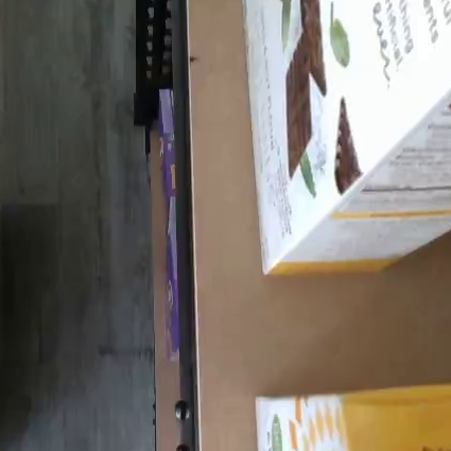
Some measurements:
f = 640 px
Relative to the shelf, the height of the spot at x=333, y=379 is 0.0 cm.
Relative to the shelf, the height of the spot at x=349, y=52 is 13.8 cm.
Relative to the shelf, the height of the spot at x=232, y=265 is 0.0 cm.
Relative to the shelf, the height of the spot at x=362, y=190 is 11.9 cm.
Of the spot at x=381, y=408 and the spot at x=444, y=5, the spot at x=381, y=408 is lower.
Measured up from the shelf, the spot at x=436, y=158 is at 14.2 cm.
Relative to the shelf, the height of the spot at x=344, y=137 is 12.5 cm.
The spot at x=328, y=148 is 11.2 cm above the shelf.
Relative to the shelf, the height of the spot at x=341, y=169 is 12.0 cm.
